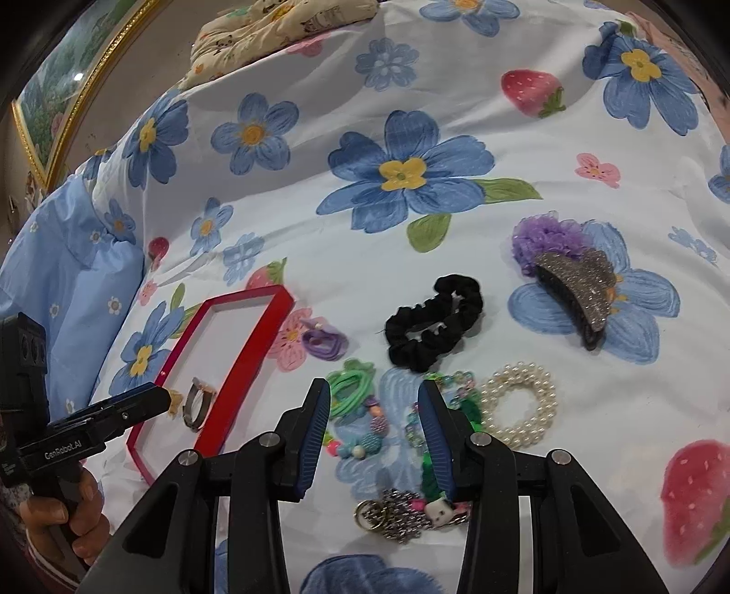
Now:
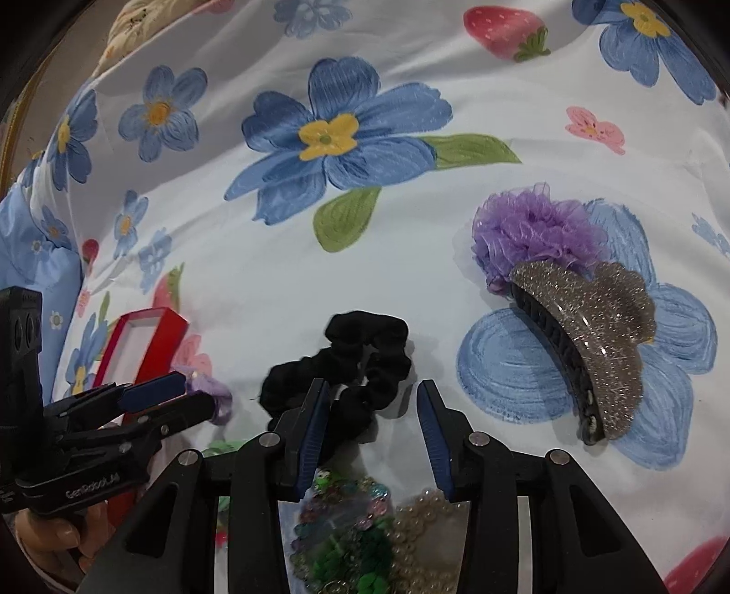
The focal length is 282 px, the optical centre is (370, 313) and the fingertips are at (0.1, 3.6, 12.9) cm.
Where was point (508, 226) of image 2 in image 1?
[532, 235]
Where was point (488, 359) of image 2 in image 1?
[525, 306]
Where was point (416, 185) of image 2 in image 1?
[474, 213]
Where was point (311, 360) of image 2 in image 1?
[421, 306]
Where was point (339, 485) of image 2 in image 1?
[441, 380]
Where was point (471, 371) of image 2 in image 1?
[516, 310]
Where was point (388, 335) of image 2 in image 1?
[470, 288]
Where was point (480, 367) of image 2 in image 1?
[520, 309]
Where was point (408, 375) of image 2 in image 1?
[482, 310]
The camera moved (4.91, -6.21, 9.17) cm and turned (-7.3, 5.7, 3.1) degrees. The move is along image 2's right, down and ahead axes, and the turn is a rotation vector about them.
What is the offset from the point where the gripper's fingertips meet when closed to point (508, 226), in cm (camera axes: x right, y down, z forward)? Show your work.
Match in image 1: (532, 235)
Lens distortion: too large to triangulate
Estimated depth ≈ 13.5 cm
Right of the camera ≈ 7.5 cm
Down from the camera ≈ -4.7 cm
Offset = (right, down, depth) - fingertips = (7.5, -4.7, 13.5) - (0.1, 3.6, 12.9) = (7.4, -8.3, 0.6) cm
Is that point where the fingertips would close? no
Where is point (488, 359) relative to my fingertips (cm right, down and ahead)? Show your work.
Match in image 1: (525, 306)
Lens distortion: too large to triangulate
Estimated depth ≈ 12.6 cm
Right of the camera ≈ 5.7 cm
Down from the camera ≈ 2.2 cm
Offset = (right, down, depth) - fingertips = (5.7, 2.2, 12.6) - (0.1, 3.6, 12.9) = (5.6, -1.4, -0.3) cm
Is that point where the fingertips would close? no
